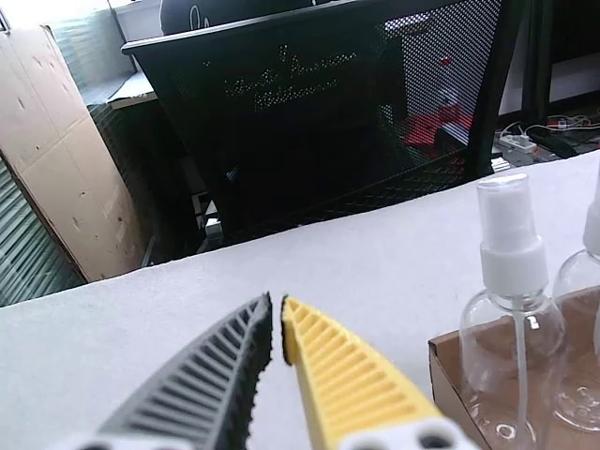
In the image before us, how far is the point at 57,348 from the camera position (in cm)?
35.4

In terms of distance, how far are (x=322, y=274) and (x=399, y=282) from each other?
6.7 centimetres

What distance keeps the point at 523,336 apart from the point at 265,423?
0.17 metres

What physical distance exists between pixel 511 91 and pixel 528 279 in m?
1.90

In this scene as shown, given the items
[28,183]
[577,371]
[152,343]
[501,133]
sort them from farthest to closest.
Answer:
1. [501,133]
2. [28,183]
3. [152,343]
4. [577,371]

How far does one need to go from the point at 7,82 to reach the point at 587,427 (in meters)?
0.99

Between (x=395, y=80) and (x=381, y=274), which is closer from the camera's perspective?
(x=381, y=274)

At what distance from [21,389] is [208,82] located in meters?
0.35

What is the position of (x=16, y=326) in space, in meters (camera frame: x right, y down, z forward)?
(-0.260, 0.092, 0.388)

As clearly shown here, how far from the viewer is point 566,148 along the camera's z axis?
1588 mm

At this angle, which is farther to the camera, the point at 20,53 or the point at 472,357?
the point at 20,53

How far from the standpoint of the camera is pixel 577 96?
177.1 cm

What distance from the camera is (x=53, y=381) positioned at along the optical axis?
32.4cm

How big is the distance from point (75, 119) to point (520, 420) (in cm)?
110.0

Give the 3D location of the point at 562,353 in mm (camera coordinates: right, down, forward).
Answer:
(107, 52, 172)

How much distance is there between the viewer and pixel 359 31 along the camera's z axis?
46.3 centimetres

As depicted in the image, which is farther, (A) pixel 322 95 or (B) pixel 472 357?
(A) pixel 322 95

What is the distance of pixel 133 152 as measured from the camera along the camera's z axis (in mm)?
1303

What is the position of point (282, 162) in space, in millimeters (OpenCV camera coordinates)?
(-24, -88, 579)

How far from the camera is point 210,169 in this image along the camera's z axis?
0.58 meters

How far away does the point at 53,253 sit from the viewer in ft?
2.79

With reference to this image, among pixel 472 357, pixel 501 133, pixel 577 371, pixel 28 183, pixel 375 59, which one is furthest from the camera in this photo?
pixel 501 133

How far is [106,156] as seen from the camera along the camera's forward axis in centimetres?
112.4
